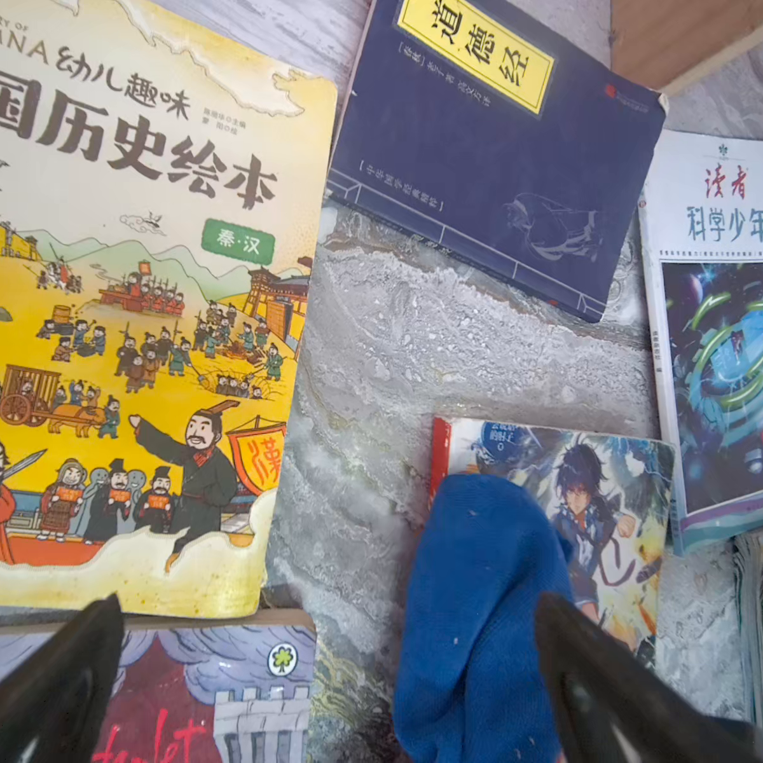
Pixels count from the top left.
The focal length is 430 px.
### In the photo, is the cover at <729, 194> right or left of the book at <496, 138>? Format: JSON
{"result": "right"}

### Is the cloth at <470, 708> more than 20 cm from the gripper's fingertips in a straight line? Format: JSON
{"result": false}

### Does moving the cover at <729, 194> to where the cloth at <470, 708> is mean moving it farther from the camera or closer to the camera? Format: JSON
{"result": "closer"}

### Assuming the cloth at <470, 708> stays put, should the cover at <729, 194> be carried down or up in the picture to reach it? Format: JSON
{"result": "down"}

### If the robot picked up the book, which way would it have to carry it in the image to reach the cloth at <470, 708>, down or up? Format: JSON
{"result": "down"}

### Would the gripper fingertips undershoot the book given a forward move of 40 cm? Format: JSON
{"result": false}

